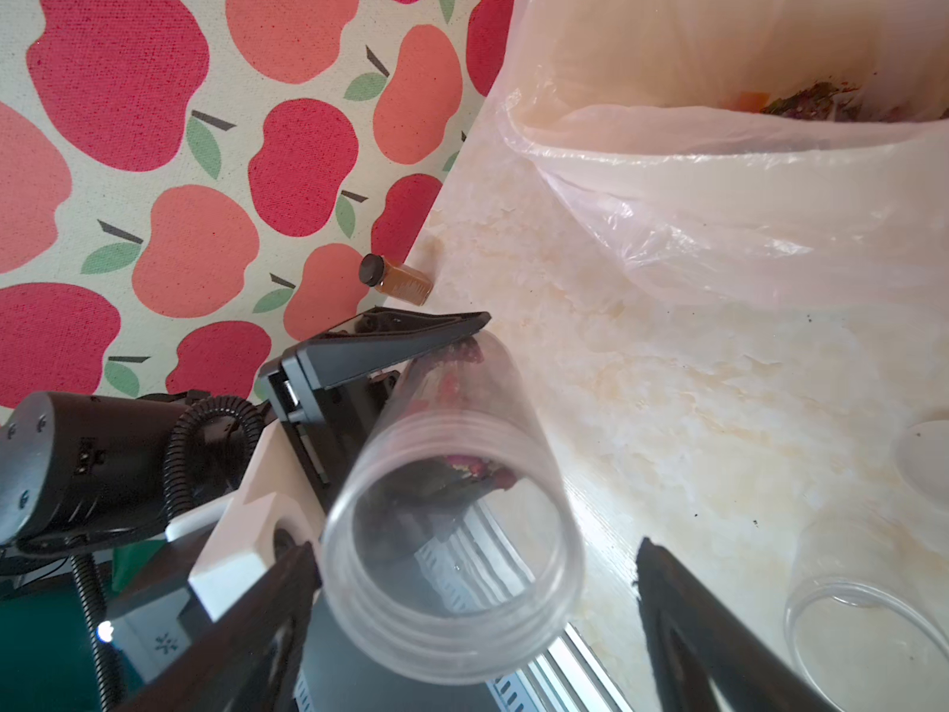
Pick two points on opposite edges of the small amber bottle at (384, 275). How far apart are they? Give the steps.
Physical span ≈ 11.3 cm
Edge pixels: (360, 266), (429, 293)
Apparent span = √((429 - 360)² + (293 - 266)²) = 74 px
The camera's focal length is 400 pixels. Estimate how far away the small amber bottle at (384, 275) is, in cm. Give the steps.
Distance from the camera = focal length · physical span / apparent span = 400 · 11.3 / 74 = 61.1 cm
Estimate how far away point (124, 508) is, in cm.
15.4
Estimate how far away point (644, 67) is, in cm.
26.1
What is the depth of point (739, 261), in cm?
17.4
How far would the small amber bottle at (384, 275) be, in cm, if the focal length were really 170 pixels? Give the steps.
Distance from the camera = focal length · physical span / apparent span = 170 · 11.3 / 74 = 26.0 cm
